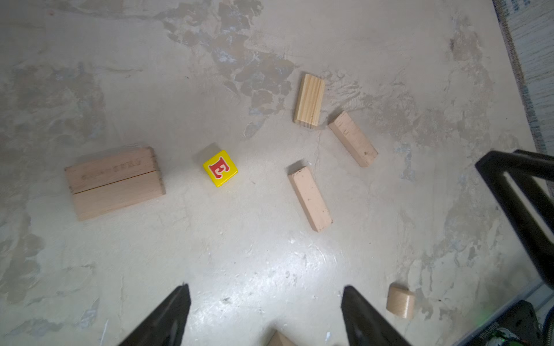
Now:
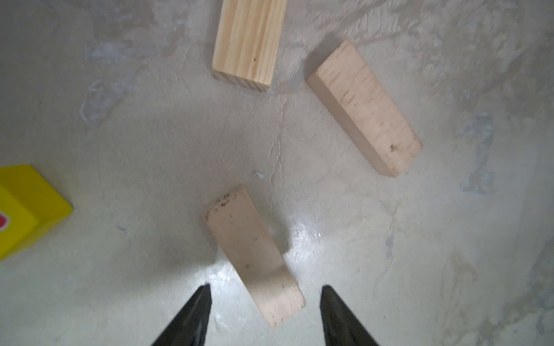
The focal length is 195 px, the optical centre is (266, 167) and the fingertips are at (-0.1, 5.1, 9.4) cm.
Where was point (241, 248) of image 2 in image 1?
[306, 191]
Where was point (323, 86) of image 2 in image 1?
[336, 127]
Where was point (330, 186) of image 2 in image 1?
[339, 171]
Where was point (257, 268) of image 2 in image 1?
[312, 201]
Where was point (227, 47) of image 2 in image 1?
[302, 111]
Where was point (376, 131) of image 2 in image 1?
[358, 145]
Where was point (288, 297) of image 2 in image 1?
[325, 216]
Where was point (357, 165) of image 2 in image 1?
[351, 162]
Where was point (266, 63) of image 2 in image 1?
[316, 117]
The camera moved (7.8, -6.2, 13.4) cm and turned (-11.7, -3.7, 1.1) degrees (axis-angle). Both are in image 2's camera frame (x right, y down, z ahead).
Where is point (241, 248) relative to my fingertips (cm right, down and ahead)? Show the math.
Match in image 1: (306, 191)
Lens distortion: small
Without the rotation = (306, 191) rotated by (11.7, 3.7, -1.1) degrees = (319, 150)
Parallax in y = 150 − 248 = -98 px
Pixels from centre = 150 − 167 = -17 px
Depth = (focal length × move down − pixels from centre × move ahead) / parallax = (195 × (-6.2) − (-17) × 13.4) / (-98) = (-1209 − (-227.8)) / (-98) = -981.2 / (-98) = 10.0 cm
Right of the camera ≈ -1.3 cm
Down from the camera ≈ 3.9 cm
From the fingertips = (right, down, depth) − fingertips = (-1.3, 3.9, 10.0) − (-0.1, 5.1, 9.4) = (-1.2, -1.2, 0.6) cm
Between the fingers? maybe
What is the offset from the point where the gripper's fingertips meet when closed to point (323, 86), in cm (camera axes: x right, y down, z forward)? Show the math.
Match in image 1: (336, 127)
Lens distortion: small
Without the rotation = (336, 127) rotated by (11.7, 3.7, -1.1) degrees = (355, 80)
Parallax in x = 355 − 323 = 32 px
Pixels from centre = 355 − 266 = 89 px
Depth = (focal length × move right − pixels from centre × move ahead) / parallax = (195 × 7.8 − 89 × 13.4) / 32 = (1521 − 1192.6) / 32 = 328.4 / 32 = 10.3 cm
Right of the camera ≈ 3.0 cm
Down from the camera ≈ -4.0 cm
From the fingertips = (right, down, depth) − fingertips = (3.0, -4.0, 10.3) − (-0.1, 5.1, 9.4) = (3.1, -9.1, 0.9) cm
Between the fingers? no
